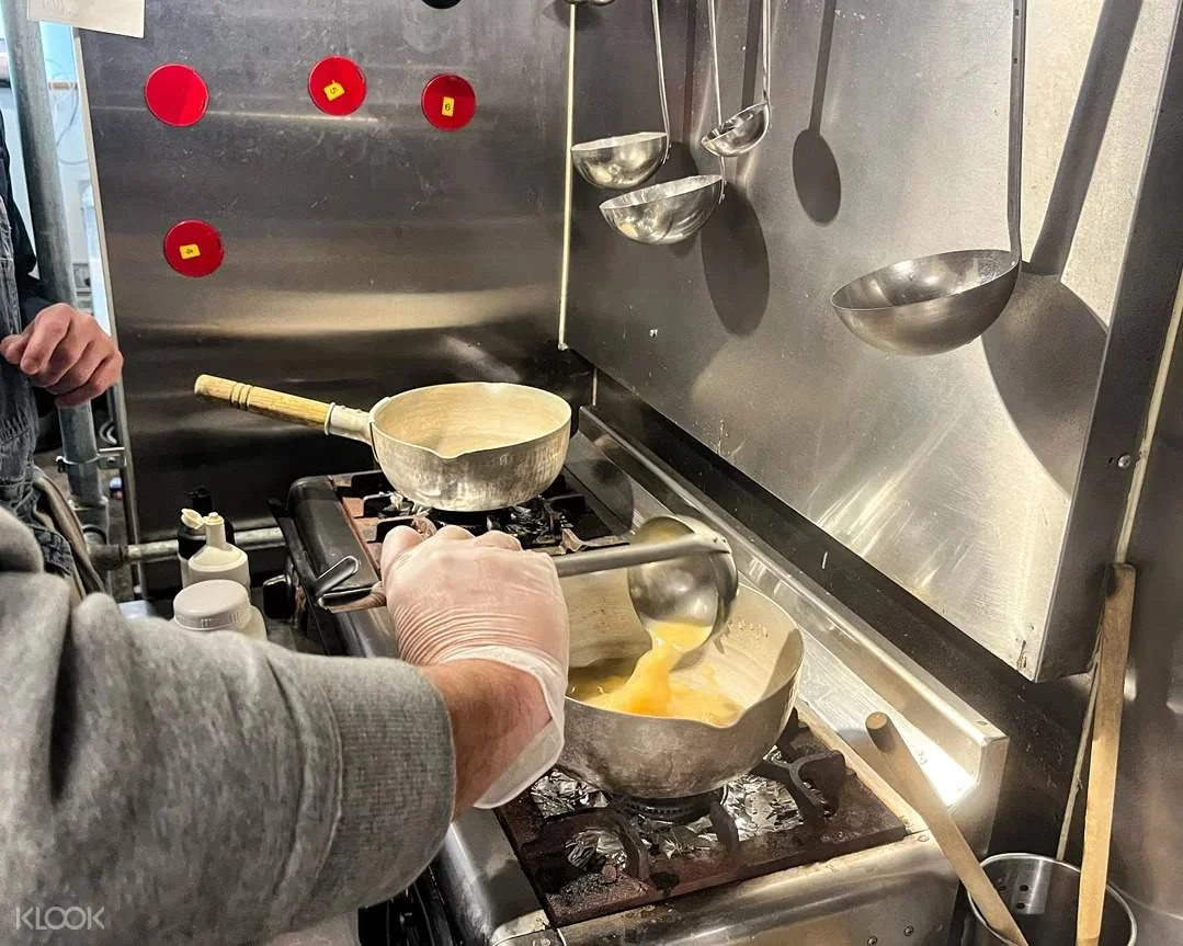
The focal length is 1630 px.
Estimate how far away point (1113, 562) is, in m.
1.192
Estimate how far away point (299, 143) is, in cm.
176.5
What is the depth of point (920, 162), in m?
1.261
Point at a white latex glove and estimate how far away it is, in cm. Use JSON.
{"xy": [484, 624], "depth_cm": 111.7}
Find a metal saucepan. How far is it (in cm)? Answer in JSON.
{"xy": [438, 435], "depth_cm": 176.1}
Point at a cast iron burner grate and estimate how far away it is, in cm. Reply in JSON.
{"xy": [692, 829], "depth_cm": 122.6}
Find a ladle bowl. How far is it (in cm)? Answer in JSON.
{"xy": [930, 301], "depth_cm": 115.4}
